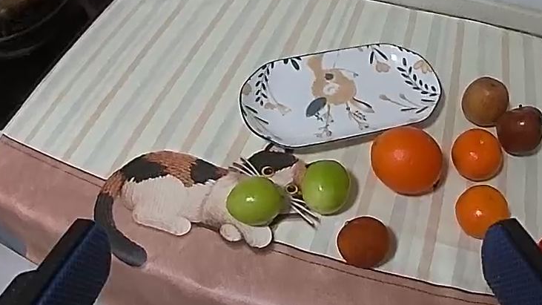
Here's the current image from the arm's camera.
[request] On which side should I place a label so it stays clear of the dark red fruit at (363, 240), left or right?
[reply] left
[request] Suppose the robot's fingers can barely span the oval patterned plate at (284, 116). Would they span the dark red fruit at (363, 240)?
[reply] yes
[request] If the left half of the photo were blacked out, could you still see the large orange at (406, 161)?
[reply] yes
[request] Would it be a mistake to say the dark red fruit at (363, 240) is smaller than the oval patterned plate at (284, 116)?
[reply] no
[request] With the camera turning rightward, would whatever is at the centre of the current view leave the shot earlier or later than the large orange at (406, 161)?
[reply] earlier
